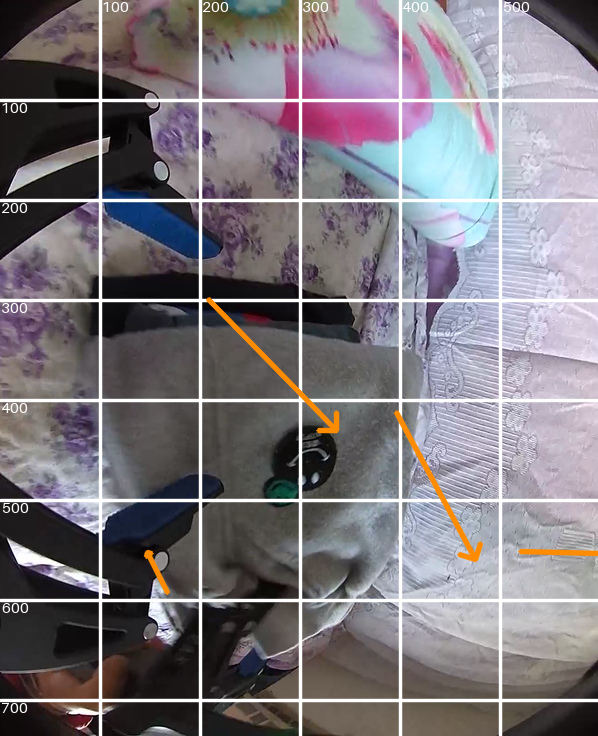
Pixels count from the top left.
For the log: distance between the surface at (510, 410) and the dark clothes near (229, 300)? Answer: Roughly 14.1in in a straight line.
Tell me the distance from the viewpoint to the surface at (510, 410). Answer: Close to 11.4in.
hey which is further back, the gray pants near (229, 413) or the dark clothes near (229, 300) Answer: The dark clothes lies farther out.
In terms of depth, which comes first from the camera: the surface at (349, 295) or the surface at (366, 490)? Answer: Should be the surface at (366, 490).
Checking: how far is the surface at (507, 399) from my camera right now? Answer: Its depth is about 11.6in.
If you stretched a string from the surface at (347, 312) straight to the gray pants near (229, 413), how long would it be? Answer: My estimate is 7.6in.
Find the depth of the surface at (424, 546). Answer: Approximately 13.1in.
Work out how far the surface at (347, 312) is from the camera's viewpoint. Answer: It's 10.9in away.
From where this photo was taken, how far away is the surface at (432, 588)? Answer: Its depth is about 12.1in.
